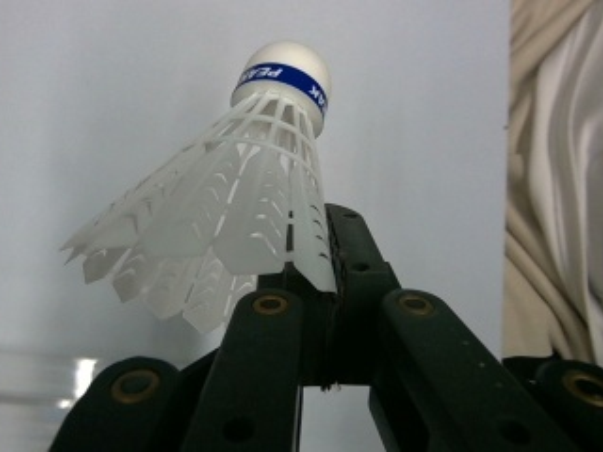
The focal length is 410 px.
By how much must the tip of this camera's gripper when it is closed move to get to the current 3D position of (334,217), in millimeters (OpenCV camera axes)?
(6, -10, 4)

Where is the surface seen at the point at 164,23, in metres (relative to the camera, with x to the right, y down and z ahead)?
(-0.086, -0.127, 0.251)

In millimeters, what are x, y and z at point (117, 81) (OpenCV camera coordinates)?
(-113, -89, 245)

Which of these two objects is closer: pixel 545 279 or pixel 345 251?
pixel 345 251

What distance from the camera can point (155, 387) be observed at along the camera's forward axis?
0.187 ft

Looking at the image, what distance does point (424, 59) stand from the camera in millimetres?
266

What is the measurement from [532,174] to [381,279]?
0.275 metres

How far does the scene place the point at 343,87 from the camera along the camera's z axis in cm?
25.9

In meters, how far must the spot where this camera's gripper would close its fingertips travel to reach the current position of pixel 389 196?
0.153

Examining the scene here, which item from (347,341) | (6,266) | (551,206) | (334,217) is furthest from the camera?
(551,206)

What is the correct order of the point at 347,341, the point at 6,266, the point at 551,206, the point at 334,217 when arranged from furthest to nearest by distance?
the point at 551,206
the point at 6,266
the point at 334,217
the point at 347,341

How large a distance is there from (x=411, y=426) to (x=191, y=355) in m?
0.195

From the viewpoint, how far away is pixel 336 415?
24.3 cm

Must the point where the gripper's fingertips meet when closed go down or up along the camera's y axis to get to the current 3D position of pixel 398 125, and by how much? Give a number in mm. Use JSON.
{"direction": "up", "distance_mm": 71}

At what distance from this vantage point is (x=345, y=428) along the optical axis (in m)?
0.243

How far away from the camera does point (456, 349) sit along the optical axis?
6.4 centimetres

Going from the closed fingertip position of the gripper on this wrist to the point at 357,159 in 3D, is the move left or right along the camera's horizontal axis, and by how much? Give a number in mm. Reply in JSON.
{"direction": "right", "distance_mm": 30}

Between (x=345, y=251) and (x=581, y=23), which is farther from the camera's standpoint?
(x=581, y=23)

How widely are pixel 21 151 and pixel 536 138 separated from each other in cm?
34.9

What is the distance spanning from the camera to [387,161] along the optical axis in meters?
0.258

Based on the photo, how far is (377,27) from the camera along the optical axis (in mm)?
264

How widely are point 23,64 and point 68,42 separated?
31mm

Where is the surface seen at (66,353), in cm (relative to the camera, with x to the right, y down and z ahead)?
(-13.7, 7.4, 23.1)

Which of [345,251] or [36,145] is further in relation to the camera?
[36,145]

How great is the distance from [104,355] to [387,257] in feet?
0.584

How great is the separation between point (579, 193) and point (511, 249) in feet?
0.195

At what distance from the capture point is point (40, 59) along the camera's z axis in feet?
0.793
